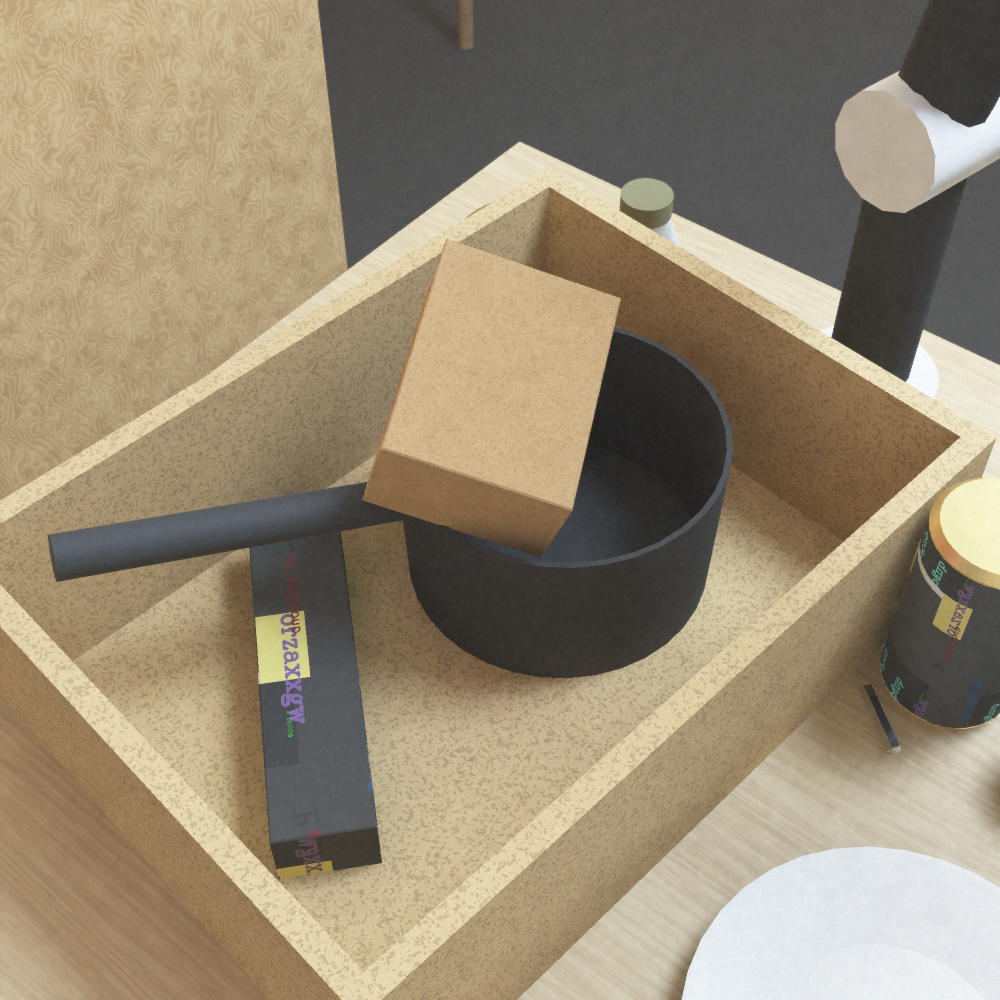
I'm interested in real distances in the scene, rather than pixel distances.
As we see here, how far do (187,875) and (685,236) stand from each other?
0.56 meters

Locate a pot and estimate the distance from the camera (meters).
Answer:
[499,596], 0.685 meters

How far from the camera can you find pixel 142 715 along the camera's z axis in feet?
2.35

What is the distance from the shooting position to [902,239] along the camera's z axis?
734mm

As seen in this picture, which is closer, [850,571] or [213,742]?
[850,571]

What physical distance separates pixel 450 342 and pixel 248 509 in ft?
0.40

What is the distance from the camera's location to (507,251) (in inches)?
32.10

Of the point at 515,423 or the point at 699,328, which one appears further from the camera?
the point at 699,328

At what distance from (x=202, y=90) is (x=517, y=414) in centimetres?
54.2

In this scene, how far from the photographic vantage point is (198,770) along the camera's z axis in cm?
69.6

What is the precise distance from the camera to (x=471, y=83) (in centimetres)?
239.5

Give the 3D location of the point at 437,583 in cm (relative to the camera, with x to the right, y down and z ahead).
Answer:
(-3.1, 4.2, 71.5)

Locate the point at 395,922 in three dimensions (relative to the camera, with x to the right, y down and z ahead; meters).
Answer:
(-0.047, 0.192, 0.644)

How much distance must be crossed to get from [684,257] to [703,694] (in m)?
0.28

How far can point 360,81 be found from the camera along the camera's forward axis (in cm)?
240.1

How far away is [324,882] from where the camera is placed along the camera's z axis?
65.7 centimetres

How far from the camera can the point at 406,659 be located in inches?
29.07

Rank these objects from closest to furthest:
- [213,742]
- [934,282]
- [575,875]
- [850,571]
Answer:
[575,875]
[850,571]
[213,742]
[934,282]
